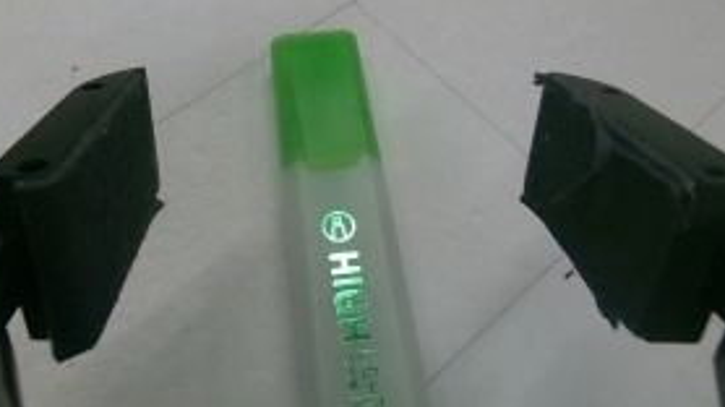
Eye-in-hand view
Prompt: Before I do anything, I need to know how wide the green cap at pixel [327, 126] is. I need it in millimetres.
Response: Approximately 23 millimeters.

